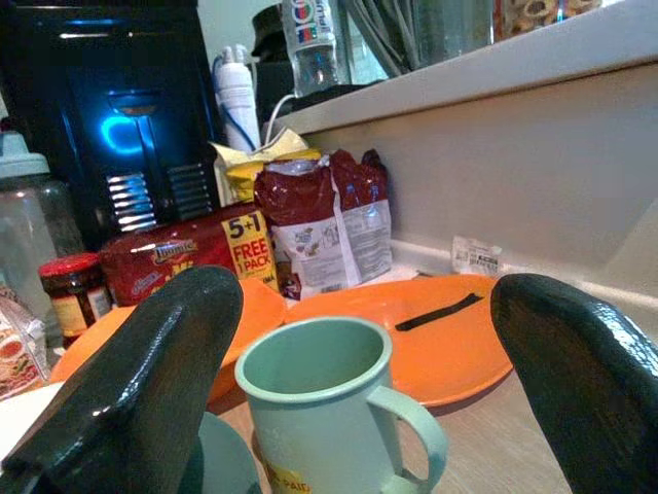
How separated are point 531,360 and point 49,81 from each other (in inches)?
26.92

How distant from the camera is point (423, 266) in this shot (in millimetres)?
539

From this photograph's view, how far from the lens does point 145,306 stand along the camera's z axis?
0.075 metres

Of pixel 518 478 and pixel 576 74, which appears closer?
pixel 518 478

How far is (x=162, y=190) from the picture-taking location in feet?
2.131

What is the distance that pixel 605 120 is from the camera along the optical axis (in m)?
0.310

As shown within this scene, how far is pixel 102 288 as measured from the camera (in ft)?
1.578

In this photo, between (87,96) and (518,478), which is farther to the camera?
(87,96)

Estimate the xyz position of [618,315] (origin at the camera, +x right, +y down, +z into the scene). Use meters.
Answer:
(0.048, 0.012, 0.070)

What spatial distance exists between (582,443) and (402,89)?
0.432 m

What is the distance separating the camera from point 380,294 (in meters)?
0.482

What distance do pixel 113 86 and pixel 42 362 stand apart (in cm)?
39.4

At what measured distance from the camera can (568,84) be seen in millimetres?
324

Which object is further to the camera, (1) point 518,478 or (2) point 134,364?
(1) point 518,478

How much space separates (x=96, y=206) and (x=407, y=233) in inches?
17.62

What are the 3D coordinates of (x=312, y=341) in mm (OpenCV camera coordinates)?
(-15, 61, 270)

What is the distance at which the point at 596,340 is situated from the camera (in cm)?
6.7

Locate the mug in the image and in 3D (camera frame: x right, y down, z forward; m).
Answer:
(320, 413), at (-0.007, 0.080, 0.200)
